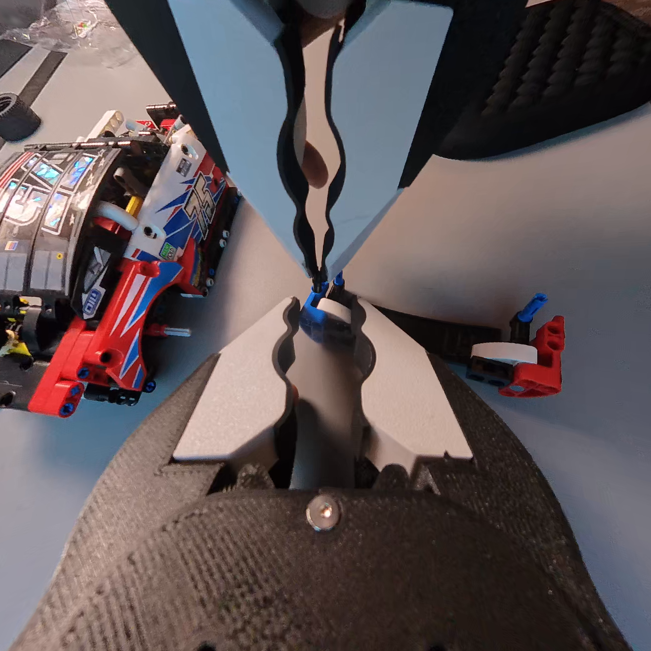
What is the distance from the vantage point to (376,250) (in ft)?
0.595

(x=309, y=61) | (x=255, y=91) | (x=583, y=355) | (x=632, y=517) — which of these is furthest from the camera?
(x=309, y=61)

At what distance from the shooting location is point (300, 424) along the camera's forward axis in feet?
0.481

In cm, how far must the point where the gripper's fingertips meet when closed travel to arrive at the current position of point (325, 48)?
29.3

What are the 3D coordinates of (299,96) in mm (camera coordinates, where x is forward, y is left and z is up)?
(80, 8, 67)

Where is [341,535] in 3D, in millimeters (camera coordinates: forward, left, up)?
(47, -3, -36)

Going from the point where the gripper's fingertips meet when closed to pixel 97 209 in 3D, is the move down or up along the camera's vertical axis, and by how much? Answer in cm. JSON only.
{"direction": "up", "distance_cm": 4.4}

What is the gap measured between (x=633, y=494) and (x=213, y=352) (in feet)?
0.709

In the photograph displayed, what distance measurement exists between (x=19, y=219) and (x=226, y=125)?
130mm

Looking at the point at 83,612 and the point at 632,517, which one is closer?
the point at 83,612

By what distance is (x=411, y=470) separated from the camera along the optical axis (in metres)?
0.064

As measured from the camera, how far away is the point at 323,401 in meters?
0.150

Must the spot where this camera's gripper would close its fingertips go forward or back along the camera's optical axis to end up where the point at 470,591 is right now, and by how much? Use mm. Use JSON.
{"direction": "back", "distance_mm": 111}

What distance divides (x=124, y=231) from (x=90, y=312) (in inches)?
2.09

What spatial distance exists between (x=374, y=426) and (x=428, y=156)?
3.13 inches

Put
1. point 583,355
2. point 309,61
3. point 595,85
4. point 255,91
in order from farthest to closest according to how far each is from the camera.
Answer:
point 309,61, point 595,85, point 583,355, point 255,91

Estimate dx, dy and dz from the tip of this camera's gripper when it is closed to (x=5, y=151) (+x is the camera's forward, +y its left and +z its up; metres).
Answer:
(0.131, 0.332, 0.167)

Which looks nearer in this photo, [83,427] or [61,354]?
[61,354]

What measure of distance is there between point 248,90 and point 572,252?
0.191m

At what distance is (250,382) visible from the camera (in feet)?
0.272

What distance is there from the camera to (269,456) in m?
0.071

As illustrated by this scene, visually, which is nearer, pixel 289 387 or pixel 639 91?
pixel 289 387

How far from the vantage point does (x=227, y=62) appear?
0.226ft

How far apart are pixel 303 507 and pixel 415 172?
9.5 centimetres

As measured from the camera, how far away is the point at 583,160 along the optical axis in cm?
18.5

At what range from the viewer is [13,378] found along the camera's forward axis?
124mm

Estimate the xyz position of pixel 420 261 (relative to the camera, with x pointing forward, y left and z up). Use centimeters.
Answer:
(17.4, -6.0, 4.0)
